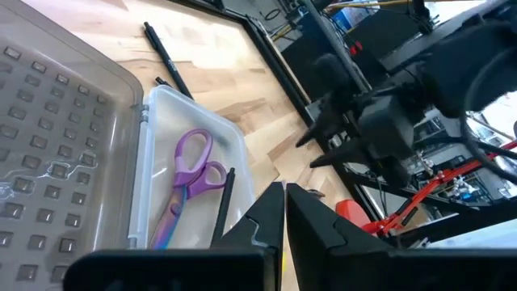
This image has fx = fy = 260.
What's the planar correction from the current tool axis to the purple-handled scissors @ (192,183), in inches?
Left: 3.2 in, then down: 2.8 in
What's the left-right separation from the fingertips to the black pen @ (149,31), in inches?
Left: 6.4 in
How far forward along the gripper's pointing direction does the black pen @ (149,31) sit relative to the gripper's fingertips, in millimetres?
288 mm
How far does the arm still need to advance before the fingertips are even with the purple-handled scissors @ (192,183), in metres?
0.148 m
